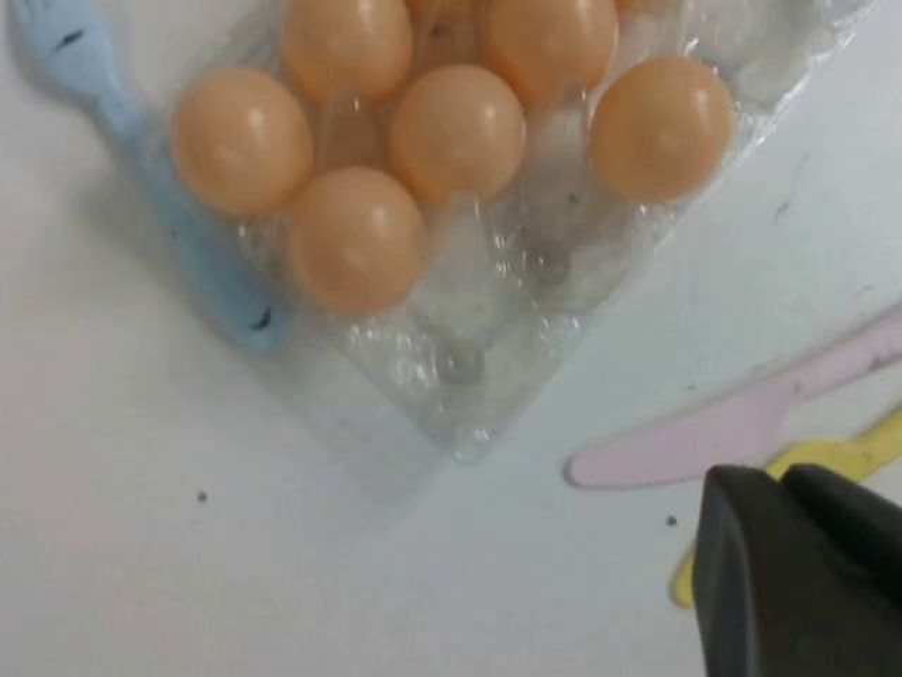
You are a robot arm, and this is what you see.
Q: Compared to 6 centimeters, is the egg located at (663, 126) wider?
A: Nope.
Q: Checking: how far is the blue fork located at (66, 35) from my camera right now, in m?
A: Roughly 0.324 meters.
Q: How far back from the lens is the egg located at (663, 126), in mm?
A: I'd say 272 millimeters.
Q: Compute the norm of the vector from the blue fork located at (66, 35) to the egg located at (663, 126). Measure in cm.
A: It's about 22.2 centimeters.
